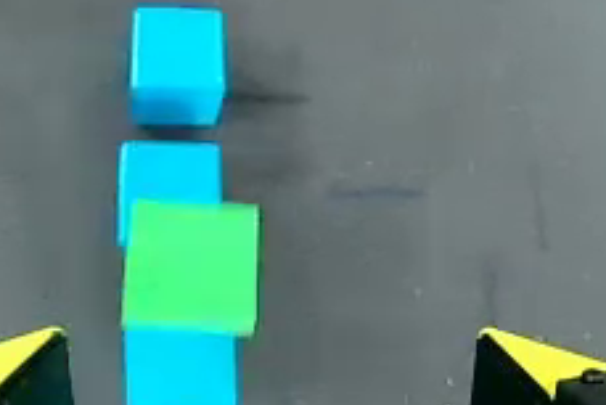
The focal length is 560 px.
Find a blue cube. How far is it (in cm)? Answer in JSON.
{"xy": [178, 70], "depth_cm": 17.4}
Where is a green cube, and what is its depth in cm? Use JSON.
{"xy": [189, 279], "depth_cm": 12.1}
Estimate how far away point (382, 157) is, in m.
0.21
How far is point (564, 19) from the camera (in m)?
0.27
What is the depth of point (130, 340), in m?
0.14
